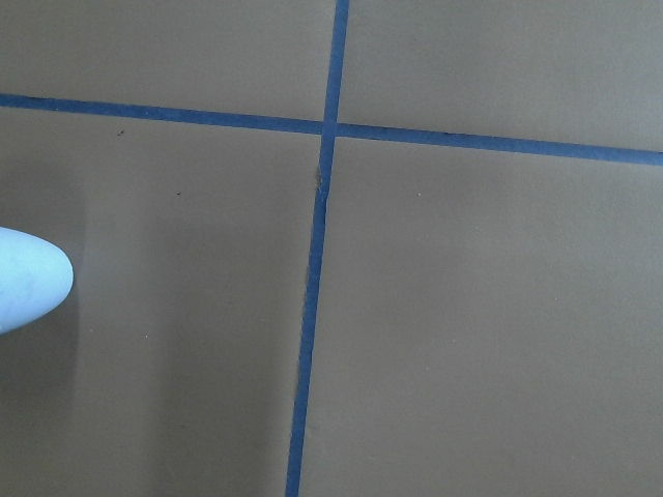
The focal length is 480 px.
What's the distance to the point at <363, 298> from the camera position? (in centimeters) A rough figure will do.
36cm.
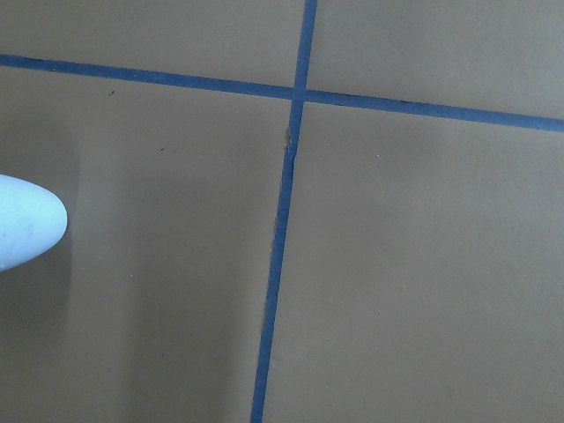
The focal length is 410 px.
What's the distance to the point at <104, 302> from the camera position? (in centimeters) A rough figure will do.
36cm.
